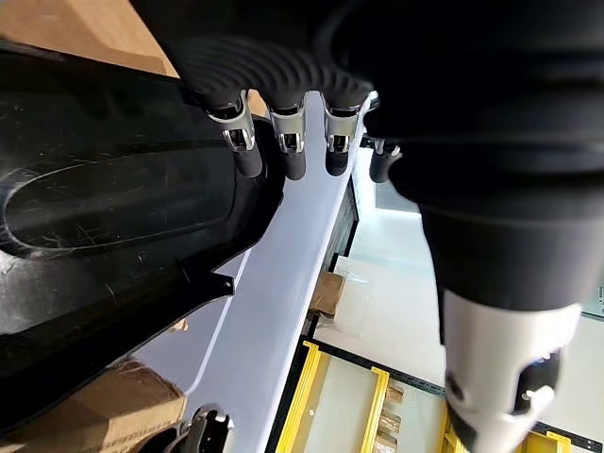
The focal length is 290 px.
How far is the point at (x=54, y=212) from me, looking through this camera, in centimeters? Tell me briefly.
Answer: It's roughly 13.8 centimetres from the lens.
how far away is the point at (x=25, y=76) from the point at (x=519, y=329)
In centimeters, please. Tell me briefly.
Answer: They're about 18.7 centimetres apart.
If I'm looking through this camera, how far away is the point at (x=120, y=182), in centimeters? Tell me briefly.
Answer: The camera is 16.0 centimetres from the point at (x=120, y=182).
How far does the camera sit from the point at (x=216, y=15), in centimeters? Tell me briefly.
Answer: I'd say 6.3 centimetres.
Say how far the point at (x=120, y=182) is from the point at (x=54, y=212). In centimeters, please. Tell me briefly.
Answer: About 3.4 centimetres.
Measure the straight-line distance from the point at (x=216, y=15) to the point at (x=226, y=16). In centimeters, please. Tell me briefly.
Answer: Roughly 0.2 centimetres in a straight line.
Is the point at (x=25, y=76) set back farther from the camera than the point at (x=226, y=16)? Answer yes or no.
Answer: Yes
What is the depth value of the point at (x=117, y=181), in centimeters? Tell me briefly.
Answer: The camera is 15.9 centimetres from the point at (x=117, y=181).
